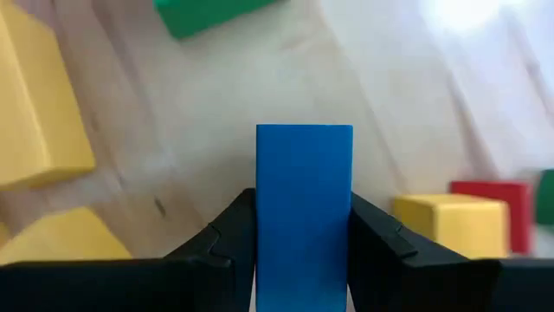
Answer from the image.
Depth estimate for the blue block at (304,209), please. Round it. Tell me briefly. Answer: 3 inches, roughly.
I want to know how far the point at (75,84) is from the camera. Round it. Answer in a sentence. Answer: The camera is 5 inches from the point at (75,84).
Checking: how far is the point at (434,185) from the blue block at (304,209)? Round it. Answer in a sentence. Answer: It's about 3 inches.
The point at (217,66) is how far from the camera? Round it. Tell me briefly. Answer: Around 5 inches.
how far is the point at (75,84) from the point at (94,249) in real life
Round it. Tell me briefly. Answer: 3 inches or so.
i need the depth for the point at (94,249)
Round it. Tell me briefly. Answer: Close to 4 inches.
